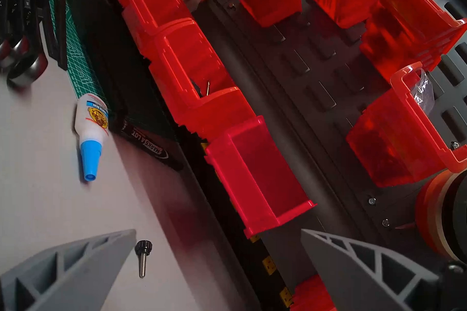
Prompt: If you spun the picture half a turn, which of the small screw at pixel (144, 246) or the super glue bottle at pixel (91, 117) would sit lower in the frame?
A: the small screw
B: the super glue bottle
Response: B

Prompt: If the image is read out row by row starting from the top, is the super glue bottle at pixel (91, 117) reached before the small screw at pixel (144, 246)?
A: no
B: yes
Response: B

